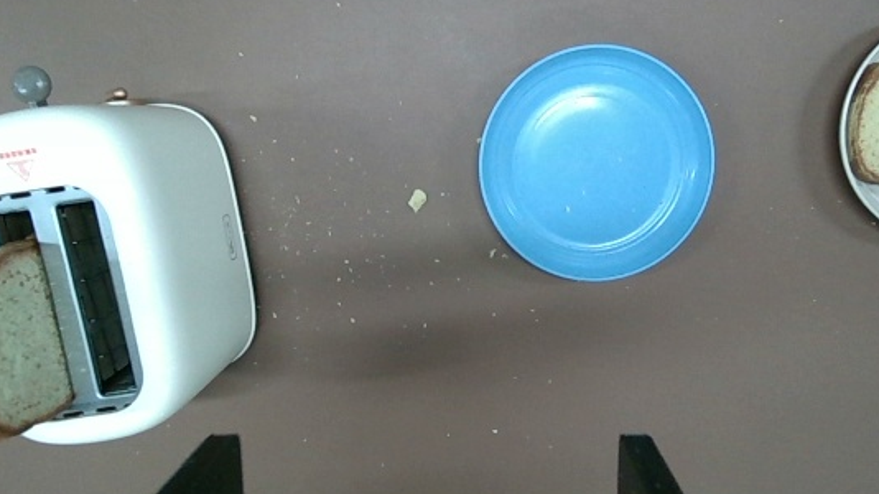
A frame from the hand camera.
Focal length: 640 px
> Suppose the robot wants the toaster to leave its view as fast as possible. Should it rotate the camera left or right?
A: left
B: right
B: right
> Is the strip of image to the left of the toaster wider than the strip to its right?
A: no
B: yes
A: no
